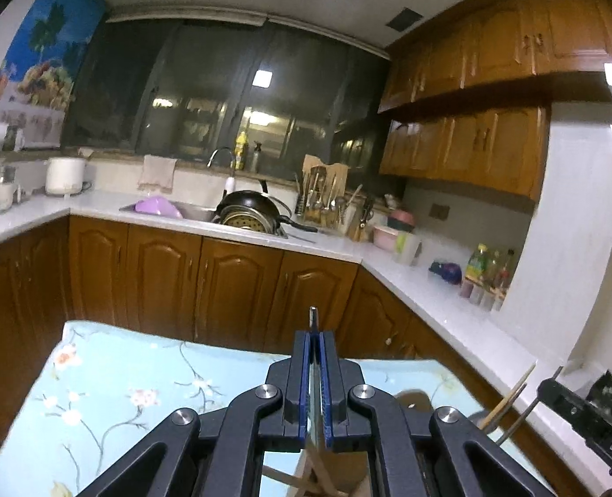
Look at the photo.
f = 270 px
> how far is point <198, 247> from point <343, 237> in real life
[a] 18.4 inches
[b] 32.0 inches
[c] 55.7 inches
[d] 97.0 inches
[b] 32.0 inches
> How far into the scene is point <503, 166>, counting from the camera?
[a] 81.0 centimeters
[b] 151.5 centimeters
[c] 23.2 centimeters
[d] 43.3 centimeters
[a] 81.0 centimeters
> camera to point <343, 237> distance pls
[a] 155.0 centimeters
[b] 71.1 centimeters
[a] 155.0 centimeters
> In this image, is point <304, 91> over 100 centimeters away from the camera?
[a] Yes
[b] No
[a] Yes
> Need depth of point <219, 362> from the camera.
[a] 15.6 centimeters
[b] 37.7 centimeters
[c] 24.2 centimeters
[b] 37.7 centimeters
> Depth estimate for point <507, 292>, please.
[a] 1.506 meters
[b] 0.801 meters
[b] 0.801 meters
